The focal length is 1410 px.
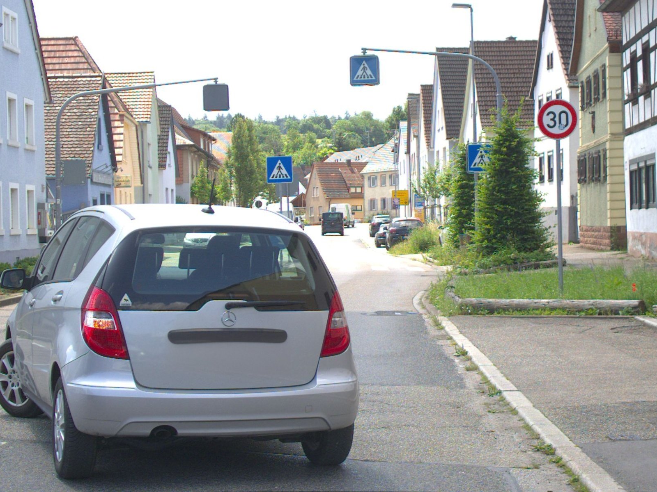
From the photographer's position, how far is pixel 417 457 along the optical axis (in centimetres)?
910

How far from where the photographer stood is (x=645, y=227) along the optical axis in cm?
3905

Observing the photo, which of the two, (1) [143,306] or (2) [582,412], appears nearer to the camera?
(1) [143,306]

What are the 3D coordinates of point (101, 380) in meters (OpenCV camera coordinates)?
(-1.23, 0.72, 7.60)

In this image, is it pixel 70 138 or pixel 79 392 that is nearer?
pixel 79 392

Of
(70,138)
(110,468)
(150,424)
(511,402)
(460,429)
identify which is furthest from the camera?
(70,138)

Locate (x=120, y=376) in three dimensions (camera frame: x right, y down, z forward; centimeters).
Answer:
(-113, 70, 763)

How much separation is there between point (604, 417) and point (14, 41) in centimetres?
3111

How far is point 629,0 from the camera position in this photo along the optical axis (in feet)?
127

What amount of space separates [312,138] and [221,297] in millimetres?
31737

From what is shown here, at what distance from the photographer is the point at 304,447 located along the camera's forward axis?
27.5 ft

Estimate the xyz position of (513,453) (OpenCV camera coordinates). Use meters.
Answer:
(1.22, 1.37, 9.32)

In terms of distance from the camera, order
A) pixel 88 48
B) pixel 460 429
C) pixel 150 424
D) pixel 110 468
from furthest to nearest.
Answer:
pixel 88 48 → pixel 460 429 → pixel 110 468 → pixel 150 424

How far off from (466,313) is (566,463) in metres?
12.1

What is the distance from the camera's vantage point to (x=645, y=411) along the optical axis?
10.5 m

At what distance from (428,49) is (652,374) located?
26943 millimetres

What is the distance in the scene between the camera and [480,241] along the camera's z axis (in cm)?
4482

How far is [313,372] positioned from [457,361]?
24.2 feet

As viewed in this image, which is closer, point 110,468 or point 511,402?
point 110,468

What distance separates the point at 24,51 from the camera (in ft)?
131

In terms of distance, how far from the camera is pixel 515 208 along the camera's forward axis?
35.9 meters

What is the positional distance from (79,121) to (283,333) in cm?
4473

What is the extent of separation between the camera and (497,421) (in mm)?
10706
